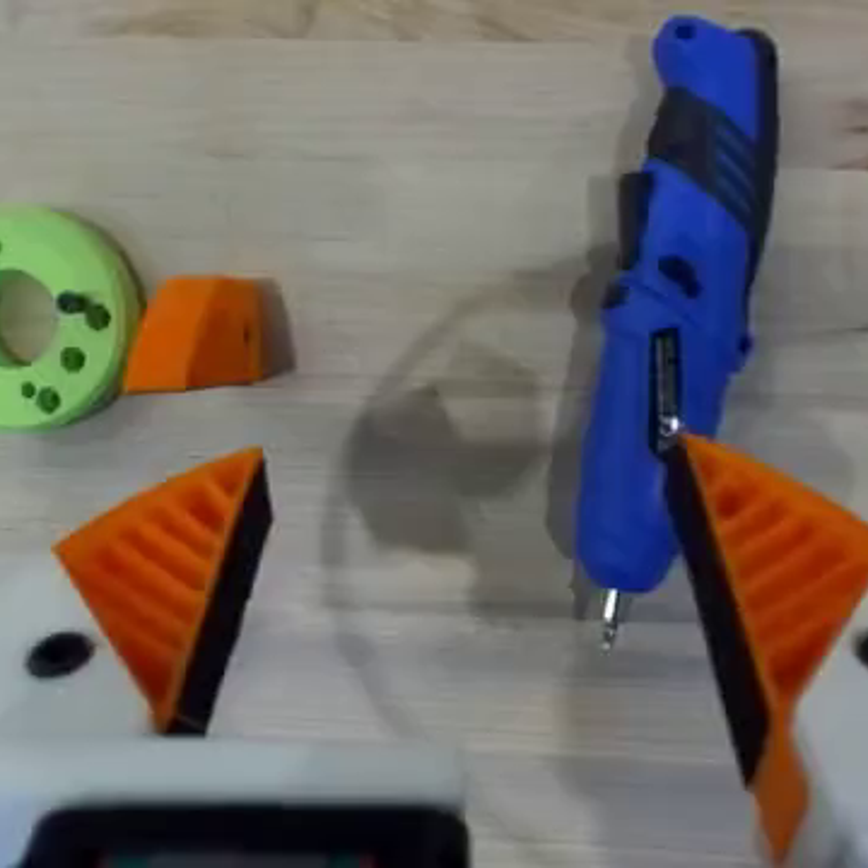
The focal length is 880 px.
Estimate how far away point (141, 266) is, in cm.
35.6
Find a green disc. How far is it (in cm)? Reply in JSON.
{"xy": [6, 239], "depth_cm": 33.8}
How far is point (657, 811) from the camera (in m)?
0.36
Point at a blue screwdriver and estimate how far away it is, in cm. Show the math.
Position in the image: (695, 201)
Edges: (604, 325), (747, 347)
Apparent size = sqrt((747 - 604)**2 + (347 - 325)**2) = 145 px
Physical size ~ 5.1 cm
Distance from the camera = focal length * physical size / apparent size = 880 * 5.1 / 145 = 31.0 cm
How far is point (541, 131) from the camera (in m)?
0.34
